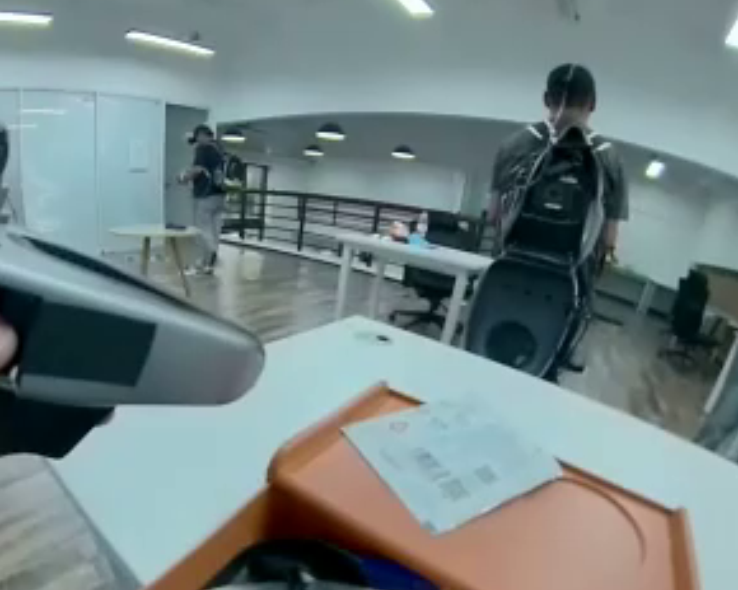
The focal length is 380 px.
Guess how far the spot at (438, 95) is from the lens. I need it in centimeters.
Its depth is about 447.0 cm.
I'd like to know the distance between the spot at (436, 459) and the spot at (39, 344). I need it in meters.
My estimate is 0.210 m.
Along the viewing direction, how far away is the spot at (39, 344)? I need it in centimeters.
The spot at (39, 344) sits about 6.7 cm away.
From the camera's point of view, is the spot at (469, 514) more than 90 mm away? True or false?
true
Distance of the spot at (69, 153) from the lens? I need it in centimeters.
423.2 cm or so.
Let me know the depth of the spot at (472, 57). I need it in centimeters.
419.8 cm or so.
